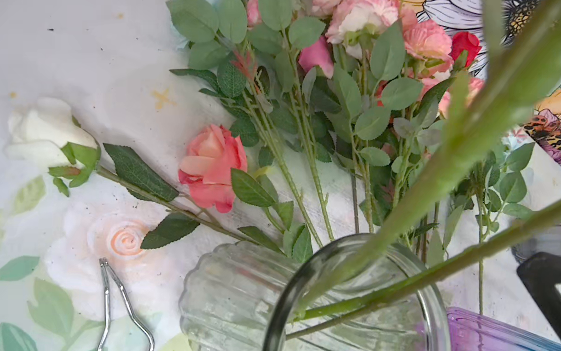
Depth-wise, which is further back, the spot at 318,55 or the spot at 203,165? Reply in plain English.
Of the spot at 318,55 and the spot at 203,165, the one farther from the camera is the spot at 318,55.
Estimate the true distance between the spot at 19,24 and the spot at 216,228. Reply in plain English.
The spot at 216,228 lies at a distance from the spot at 19,24 of about 22.3 cm.
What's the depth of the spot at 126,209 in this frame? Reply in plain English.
Relative to the camera, the spot at 126,209 sits at a depth of 28.3 cm.
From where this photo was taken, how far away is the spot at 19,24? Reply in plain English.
In this image, the depth of the spot at 19,24 is roughly 28.3 cm.
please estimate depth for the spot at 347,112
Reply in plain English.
The spot at 347,112 is at a depth of 33.0 cm.
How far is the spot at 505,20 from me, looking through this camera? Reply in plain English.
From the lens, the spot at 505,20 is about 48.5 cm away.
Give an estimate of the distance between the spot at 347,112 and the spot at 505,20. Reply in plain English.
Going straight from the spot at 347,112 to the spot at 505,20 covers 37.2 cm.
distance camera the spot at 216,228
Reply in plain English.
In camera coordinates, the spot at 216,228 has a depth of 30.4 cm.
